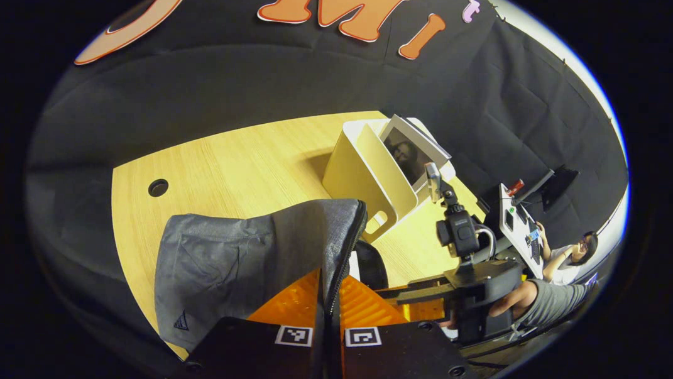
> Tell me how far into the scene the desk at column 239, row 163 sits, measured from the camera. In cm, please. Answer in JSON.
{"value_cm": 48.3}
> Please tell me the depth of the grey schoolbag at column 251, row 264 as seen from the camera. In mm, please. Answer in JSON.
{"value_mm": 307}
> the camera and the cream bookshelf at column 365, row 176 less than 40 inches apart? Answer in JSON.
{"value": true}
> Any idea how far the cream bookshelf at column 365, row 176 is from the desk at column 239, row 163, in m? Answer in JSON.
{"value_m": 0.330}
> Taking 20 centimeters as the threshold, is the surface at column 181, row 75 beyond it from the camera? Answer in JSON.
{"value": true}
